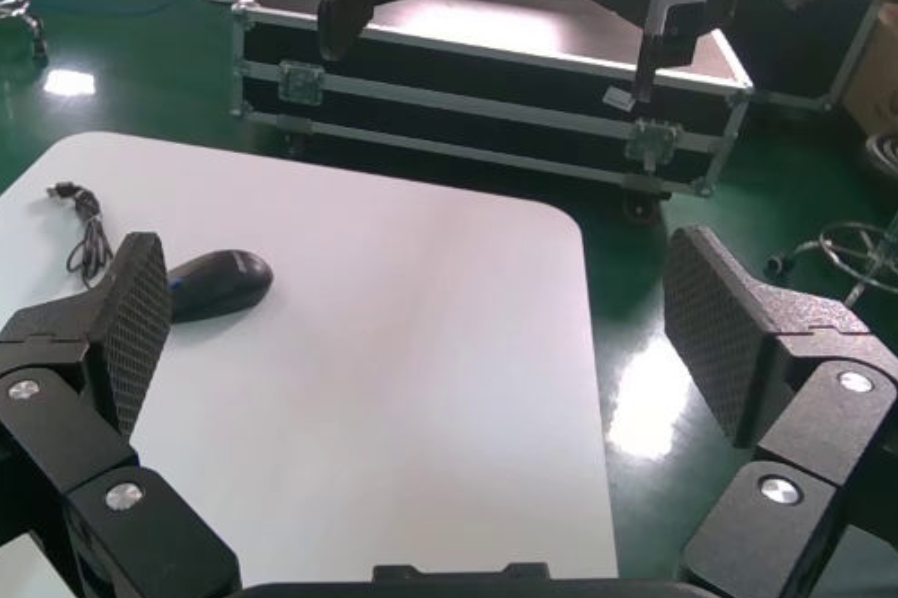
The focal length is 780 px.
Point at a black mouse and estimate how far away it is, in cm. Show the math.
Position in the image: (218, 286)
Opposite edges: (212, 254), (225, 312)
Size in pixels = √((225 - 212)² + (312 - 254)²) = 59 px
Physical size ≈ 5.2 cm
Depth = focal length × physical size / size in pixels = 780 × 5.2 / 59 = 68.7 cm
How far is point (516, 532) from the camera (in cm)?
52.1
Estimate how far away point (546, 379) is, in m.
0.640
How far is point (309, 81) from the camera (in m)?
1.971
